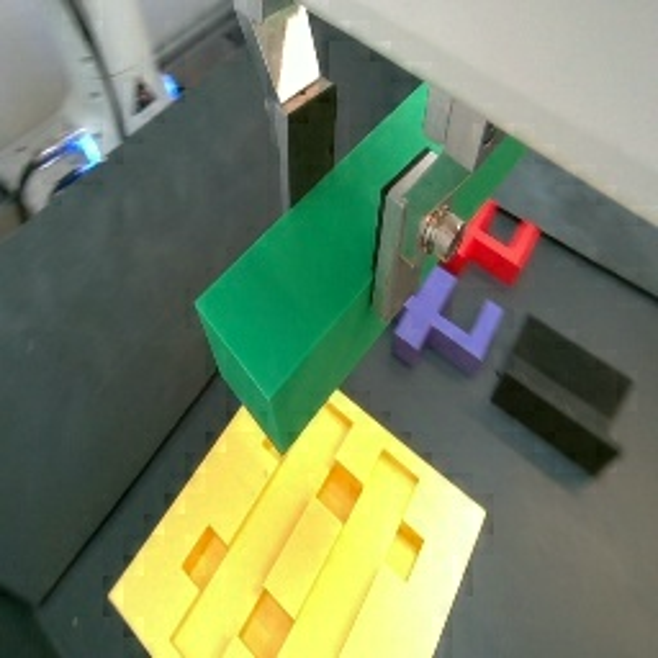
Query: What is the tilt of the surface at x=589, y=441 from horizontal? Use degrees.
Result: 86°
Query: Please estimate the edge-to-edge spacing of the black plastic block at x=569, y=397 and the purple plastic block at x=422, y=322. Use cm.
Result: 2.5 cm
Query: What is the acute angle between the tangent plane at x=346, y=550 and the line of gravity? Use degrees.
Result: 87°
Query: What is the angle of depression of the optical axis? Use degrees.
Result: 54°
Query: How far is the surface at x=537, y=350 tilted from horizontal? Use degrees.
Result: 51°
